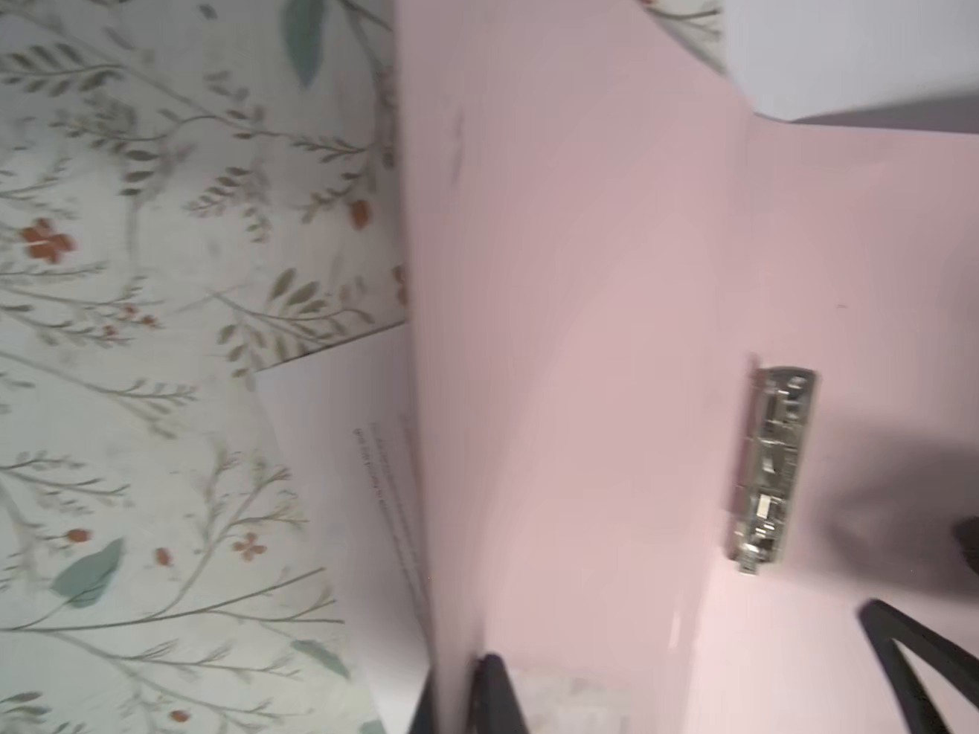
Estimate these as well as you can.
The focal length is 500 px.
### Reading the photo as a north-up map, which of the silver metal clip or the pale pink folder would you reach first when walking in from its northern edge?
the pale pink folder

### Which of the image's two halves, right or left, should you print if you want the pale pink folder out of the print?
left

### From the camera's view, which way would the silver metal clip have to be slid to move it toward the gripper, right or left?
left

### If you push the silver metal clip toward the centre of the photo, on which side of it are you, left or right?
right

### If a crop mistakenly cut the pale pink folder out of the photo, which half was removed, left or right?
right

